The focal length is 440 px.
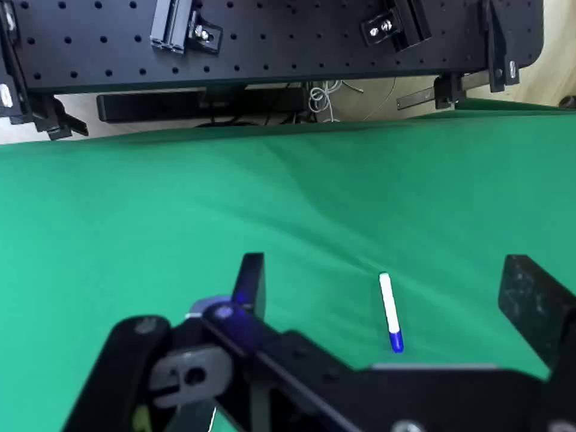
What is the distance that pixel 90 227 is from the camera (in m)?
0.57

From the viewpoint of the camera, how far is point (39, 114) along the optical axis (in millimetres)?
494

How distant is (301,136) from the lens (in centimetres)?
62.4

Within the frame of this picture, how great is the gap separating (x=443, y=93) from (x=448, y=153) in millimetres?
110

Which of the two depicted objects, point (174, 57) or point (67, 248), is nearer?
point (174, 57)

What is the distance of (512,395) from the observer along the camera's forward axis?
0.09 m

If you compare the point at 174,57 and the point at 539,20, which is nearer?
the point at 174,57

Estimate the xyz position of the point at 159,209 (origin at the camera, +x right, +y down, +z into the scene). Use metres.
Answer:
(-0.170, -0.008, 0.591)

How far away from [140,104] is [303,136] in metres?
0.60

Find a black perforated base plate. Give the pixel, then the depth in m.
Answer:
[277, 42], 0.523 m

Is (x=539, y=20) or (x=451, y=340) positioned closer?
(x=539, y=20)

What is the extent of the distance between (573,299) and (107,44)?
496 millimetres

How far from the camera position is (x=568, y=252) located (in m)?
0.76

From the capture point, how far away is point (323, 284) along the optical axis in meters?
0.66

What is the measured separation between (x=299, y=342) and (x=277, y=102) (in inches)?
43.70

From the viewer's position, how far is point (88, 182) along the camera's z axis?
56.8 centimetres

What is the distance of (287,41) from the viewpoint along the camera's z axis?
52.6 cm

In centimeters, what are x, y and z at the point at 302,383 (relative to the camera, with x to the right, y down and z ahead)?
(0.3, 3.2, 8.3)
